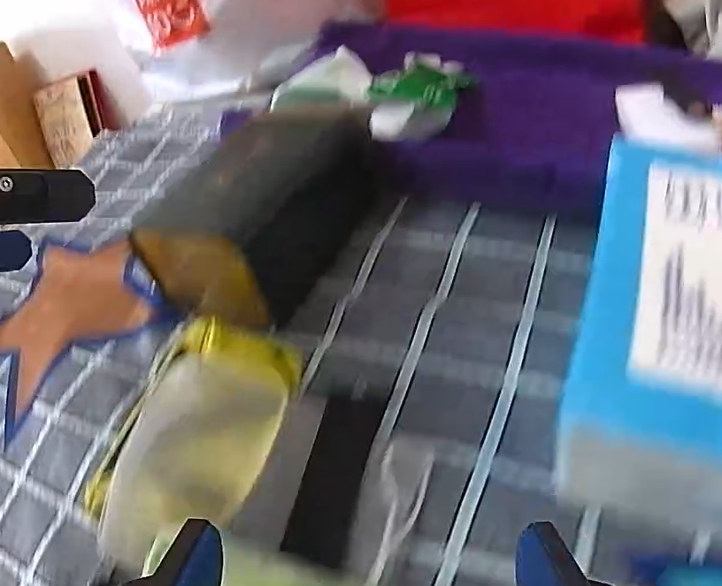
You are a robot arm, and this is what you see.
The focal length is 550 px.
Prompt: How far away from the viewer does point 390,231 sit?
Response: approx. 29.7 centimeters

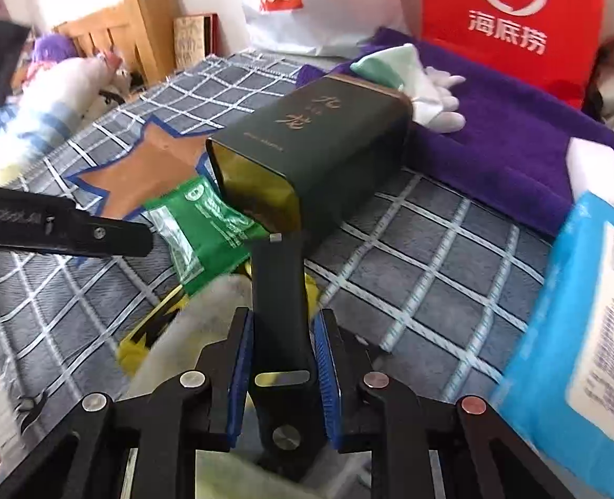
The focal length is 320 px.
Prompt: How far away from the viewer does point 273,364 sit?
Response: approx. 11.0 centimeters

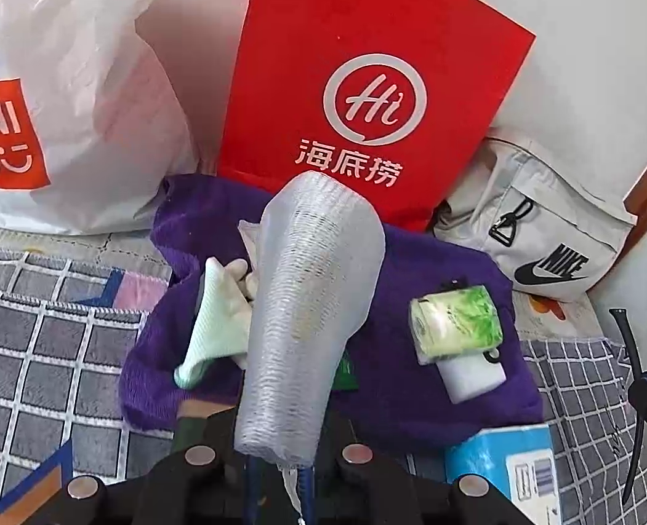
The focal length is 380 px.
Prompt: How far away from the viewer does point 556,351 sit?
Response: approx. 41.8 centimeters

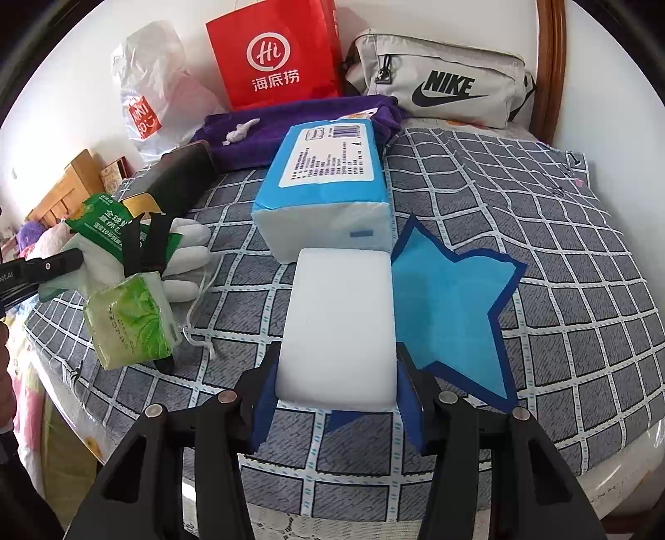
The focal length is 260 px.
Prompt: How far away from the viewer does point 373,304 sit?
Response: approx. 11.6 centimeters

